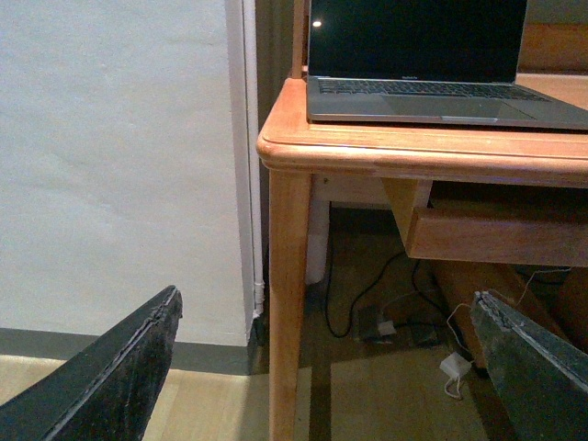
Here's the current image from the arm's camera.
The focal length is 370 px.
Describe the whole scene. An open laptop with a dark screen sits on a wooden desk beside a pale wall. Cables and what look like power adapters lie on the floor under the desk. Two dark, textured gripper fingers reach in from the lower corners.
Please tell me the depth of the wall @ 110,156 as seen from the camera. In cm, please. The wall @ 110,156 sits about 65.5 cm away.
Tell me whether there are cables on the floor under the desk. Yes, there are.
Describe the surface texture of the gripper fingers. Ridged, with fine parallel lines
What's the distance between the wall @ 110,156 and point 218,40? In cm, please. They're about 28.3 cm apart.
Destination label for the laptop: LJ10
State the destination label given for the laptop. The laptop's destination label is LJ10.
